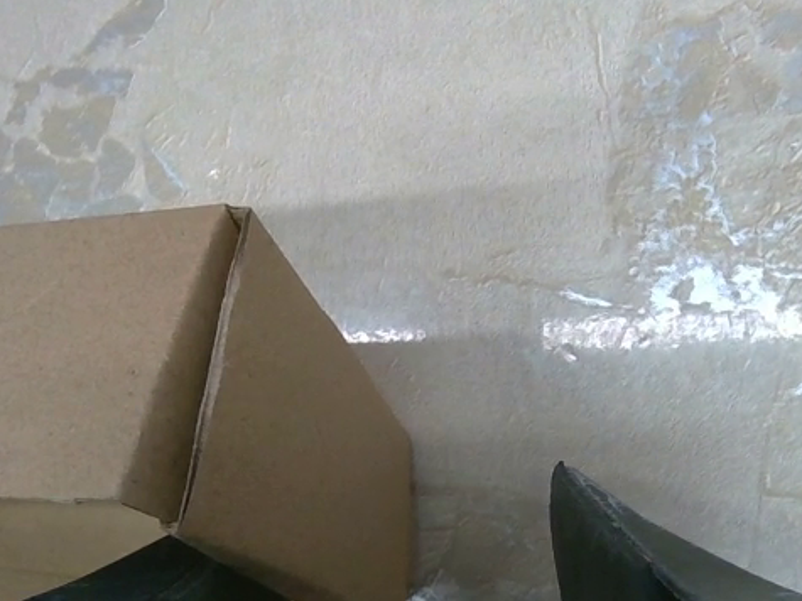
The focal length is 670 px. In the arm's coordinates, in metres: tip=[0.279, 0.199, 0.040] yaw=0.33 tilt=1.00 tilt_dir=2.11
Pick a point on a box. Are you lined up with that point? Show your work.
Box: at (105, 379)
Where the gripper would land, going straight down: (458, 479)
Error right in the picture ≈ -0.015 m
Error up in the picture ≈ 0.014 m
Picture right, in the arm's axes = (cos(yaw), sin(yaw)) = (cos(0.33), sin(0.33)) = (0.946, 0.324)
Picture up, in the arm's axes = (-sin(yaw), cos(yaw)) = (-0.324, 0.946)
Move = error right × picture right + error up × picture up = -0.015 × (0.946, 0.324) + 0.014 × (-0.324, 0.946) = (-0.019, 0.008) m
Goal = tip + move = (0.279, 0.199) + (-0.019, 0.008) = (0.260, 0.207) m
Length of the move = √((-0.019)² + 0.008²) = 0.021 m
Lined up (within 0.02 m)? 0.021 ≥ 0.02, so no
